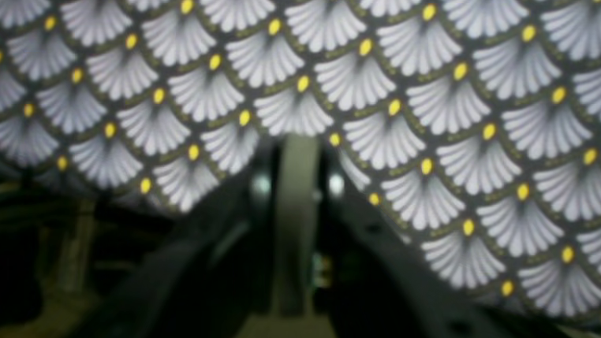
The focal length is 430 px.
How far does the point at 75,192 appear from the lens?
19.4 cm

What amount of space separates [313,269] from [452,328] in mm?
44

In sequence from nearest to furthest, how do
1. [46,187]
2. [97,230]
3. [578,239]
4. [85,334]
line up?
[85,334]
[578,239]
[46,187]
[97,230]

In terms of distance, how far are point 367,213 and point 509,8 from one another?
0.13 m

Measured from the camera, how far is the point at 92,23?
188 millimetres

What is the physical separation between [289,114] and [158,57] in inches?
2.46

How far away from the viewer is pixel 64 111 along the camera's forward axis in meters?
0.19

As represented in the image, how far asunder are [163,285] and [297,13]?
143mm

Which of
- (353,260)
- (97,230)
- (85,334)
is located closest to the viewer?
(85,334)

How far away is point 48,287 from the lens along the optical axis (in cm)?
106.8

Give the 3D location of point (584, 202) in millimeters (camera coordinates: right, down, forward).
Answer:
(112, 14, 172)

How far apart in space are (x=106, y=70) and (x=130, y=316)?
15.6cm

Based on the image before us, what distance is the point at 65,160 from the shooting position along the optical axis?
0.19 meters

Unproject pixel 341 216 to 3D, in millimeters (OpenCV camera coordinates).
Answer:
(8, 10, 90)

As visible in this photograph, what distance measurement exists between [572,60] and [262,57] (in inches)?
4.84

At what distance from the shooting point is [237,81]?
184mm

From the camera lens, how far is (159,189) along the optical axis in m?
0.19

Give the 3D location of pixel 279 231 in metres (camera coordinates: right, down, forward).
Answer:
(-0.005, 0.015, 0.099)

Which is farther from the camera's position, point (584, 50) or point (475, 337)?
point (584, 50)

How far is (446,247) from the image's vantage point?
17.6 centimetres

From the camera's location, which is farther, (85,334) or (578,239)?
(578,239)

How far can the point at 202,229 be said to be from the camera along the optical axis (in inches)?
3.28

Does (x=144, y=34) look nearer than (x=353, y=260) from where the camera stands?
No
